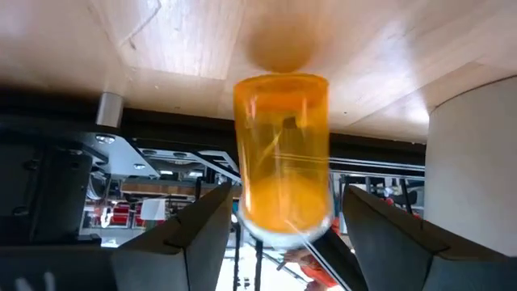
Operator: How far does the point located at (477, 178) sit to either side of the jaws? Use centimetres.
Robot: right: 9.7 cm
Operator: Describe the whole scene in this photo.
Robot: A gripper with two dark fingers holds a translucent orange container with a white end near a light wooden surface. A pale, rounded object is partly in view at the right edge. Past the edge of the surface there is a cluttered background with metal framework and some red items.
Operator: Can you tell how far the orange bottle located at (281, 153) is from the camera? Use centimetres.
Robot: 11.2 cm
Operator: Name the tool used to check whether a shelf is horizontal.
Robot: A spirit level
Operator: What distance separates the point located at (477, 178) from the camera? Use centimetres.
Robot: 12.8 cm
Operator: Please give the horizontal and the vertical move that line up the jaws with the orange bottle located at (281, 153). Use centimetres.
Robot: left: 0.1 cm; up: 1.5 cm
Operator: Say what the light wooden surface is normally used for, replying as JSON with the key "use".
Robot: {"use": "supporting objects or work placed on it"}
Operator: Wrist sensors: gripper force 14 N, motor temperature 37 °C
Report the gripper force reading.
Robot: The gripper force is 14 N.
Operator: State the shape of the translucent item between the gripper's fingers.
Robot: It is roughly cylindrical.
